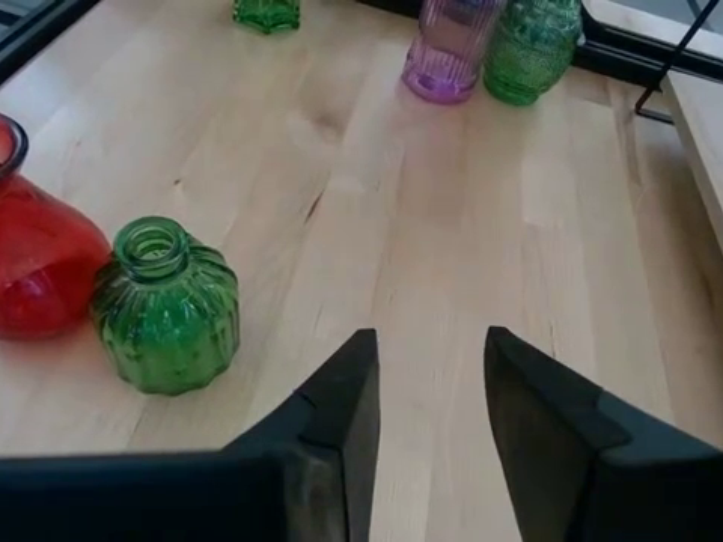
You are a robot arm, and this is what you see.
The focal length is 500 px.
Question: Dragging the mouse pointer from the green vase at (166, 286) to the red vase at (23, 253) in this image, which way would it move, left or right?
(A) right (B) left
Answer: (B)

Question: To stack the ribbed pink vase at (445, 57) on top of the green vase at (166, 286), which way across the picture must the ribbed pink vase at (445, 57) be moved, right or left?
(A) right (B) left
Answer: (B)

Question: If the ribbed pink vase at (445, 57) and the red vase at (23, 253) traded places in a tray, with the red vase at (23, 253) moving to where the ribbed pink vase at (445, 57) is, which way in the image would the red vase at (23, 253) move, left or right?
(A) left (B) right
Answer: (B)

